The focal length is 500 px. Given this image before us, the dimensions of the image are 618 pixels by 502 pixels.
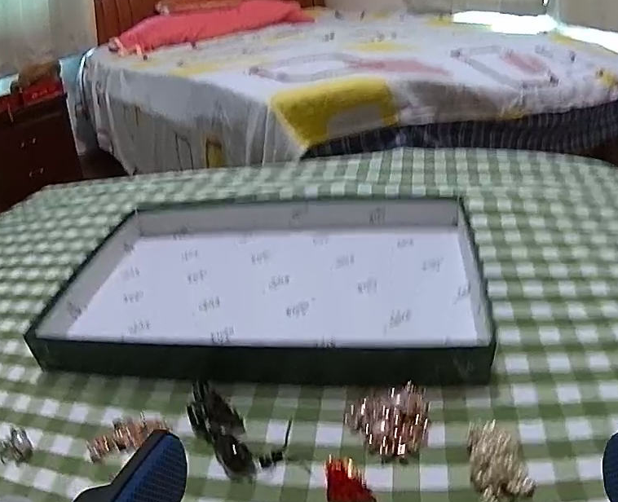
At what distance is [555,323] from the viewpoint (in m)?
0.33

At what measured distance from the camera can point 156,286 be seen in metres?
0.43

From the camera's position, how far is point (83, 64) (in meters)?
2.21

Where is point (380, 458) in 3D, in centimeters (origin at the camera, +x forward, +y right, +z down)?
(25.2, 3.6, 11.1)

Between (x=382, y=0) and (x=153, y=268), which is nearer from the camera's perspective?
(x=153, y=268)

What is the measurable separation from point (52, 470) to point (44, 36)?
98.89 inches

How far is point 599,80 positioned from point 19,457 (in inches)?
56.72

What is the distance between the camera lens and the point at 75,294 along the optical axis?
400 millimetres

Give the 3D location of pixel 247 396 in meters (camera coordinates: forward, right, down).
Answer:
(0.306, -0.040, 0.090)

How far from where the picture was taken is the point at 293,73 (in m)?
0.89

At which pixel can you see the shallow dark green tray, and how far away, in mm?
[265, 360], 298 mm

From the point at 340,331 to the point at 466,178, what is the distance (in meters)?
0.35

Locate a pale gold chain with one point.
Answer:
[497, 478]

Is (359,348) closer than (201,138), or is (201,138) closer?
(359,348)

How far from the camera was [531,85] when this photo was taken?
1019 millimetres

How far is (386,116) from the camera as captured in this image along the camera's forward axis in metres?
0.82

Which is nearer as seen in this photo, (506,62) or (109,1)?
(506,62)

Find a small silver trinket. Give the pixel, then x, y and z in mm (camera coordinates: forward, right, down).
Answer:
(18, 443), at (278, -200, 120)

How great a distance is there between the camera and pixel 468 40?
134.4 cm

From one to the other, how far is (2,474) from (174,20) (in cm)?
227.4

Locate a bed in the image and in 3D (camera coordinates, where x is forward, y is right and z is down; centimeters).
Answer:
(379, 83), at (80.4, 11.0, -28.1)
